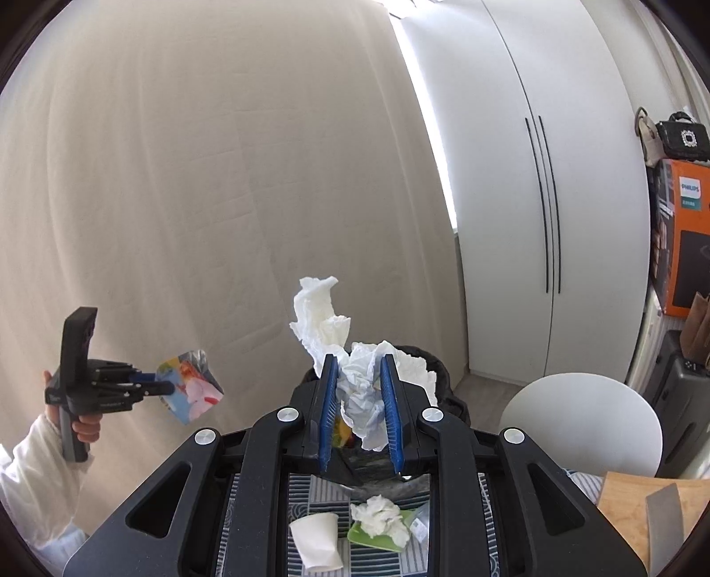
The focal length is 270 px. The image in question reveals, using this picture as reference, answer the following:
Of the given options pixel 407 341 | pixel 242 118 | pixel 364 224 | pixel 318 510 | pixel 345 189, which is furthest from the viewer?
pixel 407 341

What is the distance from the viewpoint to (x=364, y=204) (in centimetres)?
87.9

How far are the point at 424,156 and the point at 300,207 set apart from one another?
0.69 metres

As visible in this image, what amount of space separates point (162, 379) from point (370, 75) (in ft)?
3.90

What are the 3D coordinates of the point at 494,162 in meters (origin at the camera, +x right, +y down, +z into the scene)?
(0.625, -0.590, 1.000)

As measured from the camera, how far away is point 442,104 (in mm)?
1024

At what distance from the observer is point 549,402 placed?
1.351 ft

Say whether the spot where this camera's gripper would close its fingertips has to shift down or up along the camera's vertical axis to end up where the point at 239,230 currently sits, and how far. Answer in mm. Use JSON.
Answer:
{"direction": "up", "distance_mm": 196}

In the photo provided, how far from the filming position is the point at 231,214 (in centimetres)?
60.3

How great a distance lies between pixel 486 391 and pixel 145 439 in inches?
64.15

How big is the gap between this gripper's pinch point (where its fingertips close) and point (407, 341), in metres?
1.00

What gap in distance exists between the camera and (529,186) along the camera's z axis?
36.53 inches

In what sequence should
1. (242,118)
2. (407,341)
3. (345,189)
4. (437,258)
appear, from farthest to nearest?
(437,258)
(407,341)
(345,189)
(242,118)

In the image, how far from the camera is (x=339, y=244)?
82.8cm

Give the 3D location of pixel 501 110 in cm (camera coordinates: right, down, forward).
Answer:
(63.5, -79.7, 85.0)

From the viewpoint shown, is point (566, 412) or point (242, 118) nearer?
point (566, 412)

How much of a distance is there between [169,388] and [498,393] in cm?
159.5

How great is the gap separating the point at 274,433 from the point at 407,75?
57.85 inches

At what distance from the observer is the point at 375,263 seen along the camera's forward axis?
93.4 cm

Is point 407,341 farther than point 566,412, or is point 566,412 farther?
point 407,341

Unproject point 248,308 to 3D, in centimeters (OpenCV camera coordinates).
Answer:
(-26.7, 3.3, 65.6)

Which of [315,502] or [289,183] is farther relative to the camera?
[289,183]

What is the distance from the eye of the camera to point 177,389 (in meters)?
0.27

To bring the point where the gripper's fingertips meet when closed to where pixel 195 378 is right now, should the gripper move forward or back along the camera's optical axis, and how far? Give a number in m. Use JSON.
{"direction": "forward", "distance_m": 0.151}

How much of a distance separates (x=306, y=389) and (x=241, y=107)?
0.77 m

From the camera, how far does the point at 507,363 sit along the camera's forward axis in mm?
1346

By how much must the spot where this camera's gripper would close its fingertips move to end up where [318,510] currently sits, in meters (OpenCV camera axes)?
(-0.061, 0.330, 0.227)
